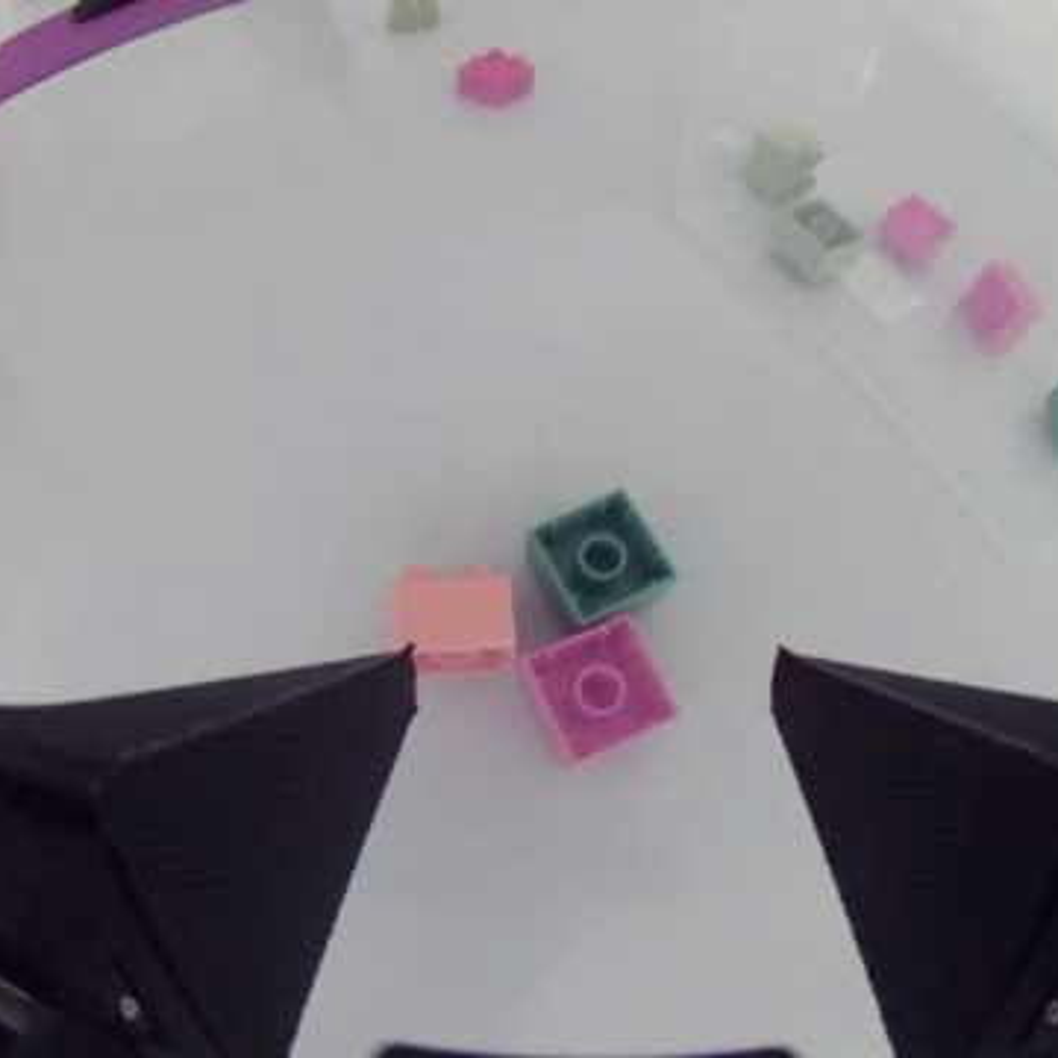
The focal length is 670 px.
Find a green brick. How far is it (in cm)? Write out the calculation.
Position in the image: (601, 562)
Opposite edges: (573, 509), (623, 608)
Apparent size = √((623 - 573)² + (608 - 509)²) = 111 px
Actual size ≈ 3.2 cm
Depth = focal length · actual size / apparent size = 670 · 3.2 / 111 = 19.3 cm
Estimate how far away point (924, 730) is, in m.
0.06
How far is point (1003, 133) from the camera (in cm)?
44.7
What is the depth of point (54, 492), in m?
0.19
